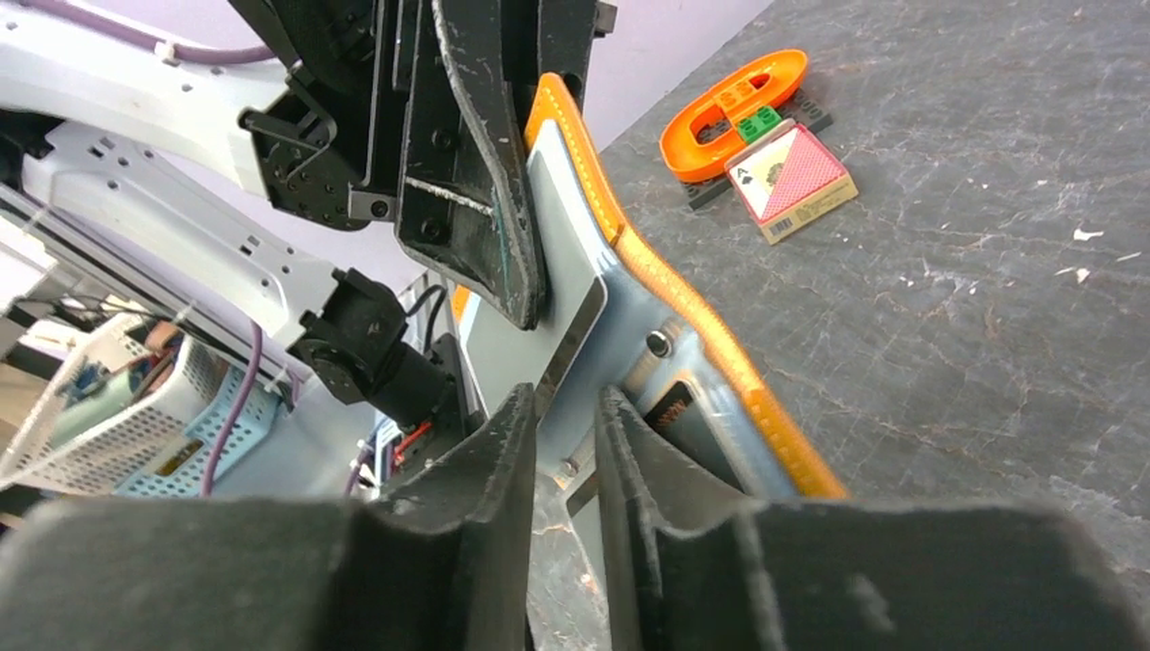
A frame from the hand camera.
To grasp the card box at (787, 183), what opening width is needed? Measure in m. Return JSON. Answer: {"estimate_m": 0.065}
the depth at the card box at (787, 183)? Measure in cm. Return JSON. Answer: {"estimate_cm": 41.2}
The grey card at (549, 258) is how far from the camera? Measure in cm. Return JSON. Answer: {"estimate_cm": 14.8}
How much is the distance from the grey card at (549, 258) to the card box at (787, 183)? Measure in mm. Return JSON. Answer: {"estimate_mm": 319}
